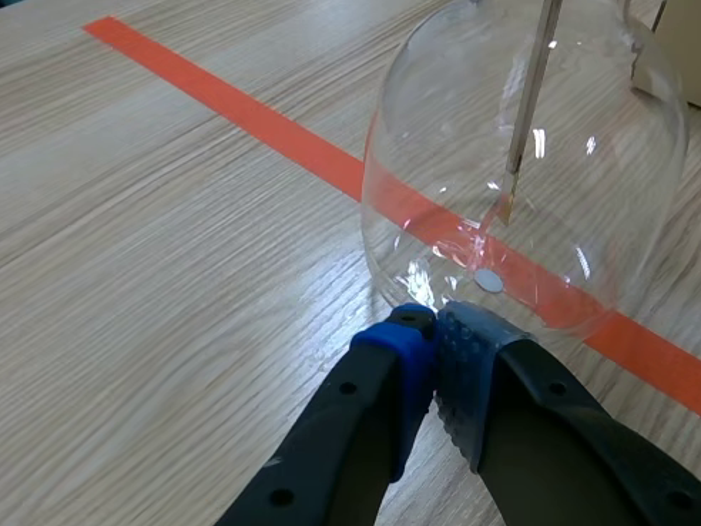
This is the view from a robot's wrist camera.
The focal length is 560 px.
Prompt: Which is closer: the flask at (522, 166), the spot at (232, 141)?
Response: the flask at (522, 166)

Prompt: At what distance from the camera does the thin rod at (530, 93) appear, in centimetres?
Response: around 13.0 centimetres

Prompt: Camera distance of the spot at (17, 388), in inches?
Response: around 7.4 inches

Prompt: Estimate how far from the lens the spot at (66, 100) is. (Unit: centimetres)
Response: around 30.3 centimetres

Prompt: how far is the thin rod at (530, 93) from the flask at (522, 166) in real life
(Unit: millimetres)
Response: around 17 millimetres

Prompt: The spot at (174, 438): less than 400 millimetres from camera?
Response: yes

